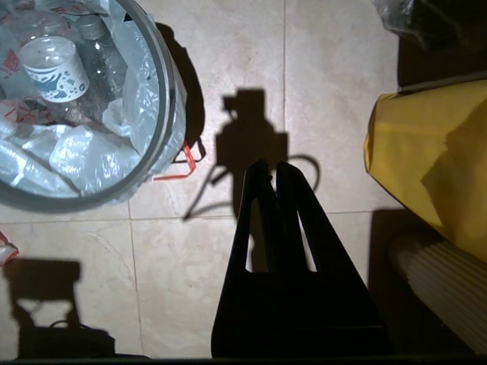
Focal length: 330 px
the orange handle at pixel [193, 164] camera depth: 24.6 inches
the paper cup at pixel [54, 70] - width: 2.4 inches
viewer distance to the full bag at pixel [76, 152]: 15.1 inches
